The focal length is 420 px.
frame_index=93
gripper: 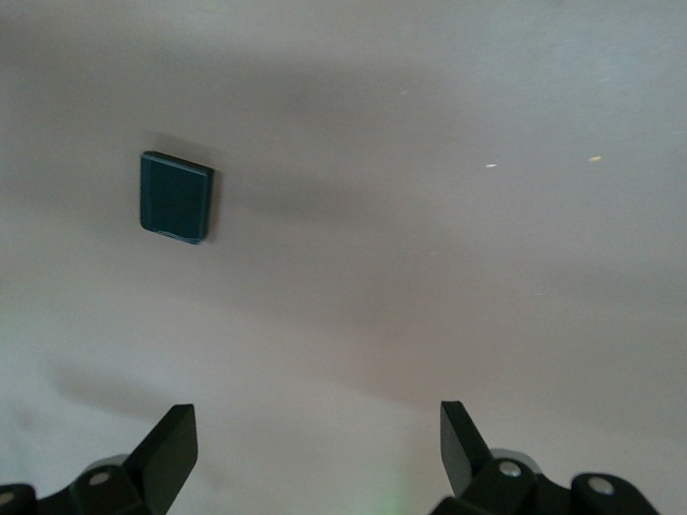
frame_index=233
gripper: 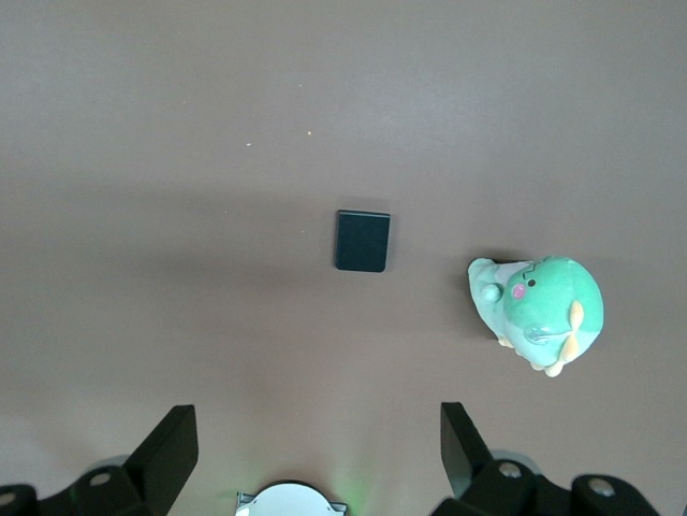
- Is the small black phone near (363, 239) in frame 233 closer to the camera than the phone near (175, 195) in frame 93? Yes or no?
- No.
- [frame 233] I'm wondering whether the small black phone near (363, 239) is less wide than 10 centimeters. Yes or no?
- Yes.
